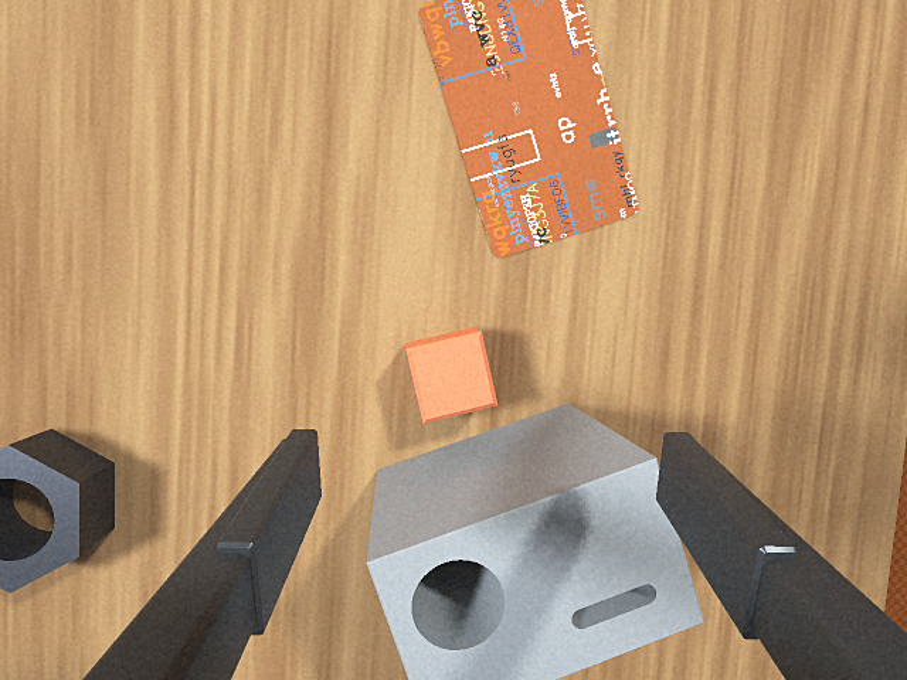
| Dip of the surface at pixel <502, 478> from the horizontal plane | 90 deg |
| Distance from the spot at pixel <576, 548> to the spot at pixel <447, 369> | 2.5 inches |
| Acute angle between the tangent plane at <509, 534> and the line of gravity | 90 deg |
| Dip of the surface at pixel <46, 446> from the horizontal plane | 90 deg |
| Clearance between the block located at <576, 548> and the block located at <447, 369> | 0.5 inches |
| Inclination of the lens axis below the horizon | 83 deg |
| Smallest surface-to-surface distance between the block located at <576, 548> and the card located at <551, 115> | 2.2 inches |
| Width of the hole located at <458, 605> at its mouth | 0.9 inches |
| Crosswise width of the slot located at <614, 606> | 0.2 inches |
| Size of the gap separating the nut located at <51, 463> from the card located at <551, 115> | 5.7 inches |
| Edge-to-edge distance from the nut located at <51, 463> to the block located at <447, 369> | 4.0 inches |
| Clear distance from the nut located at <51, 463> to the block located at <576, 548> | 3.4 inches |
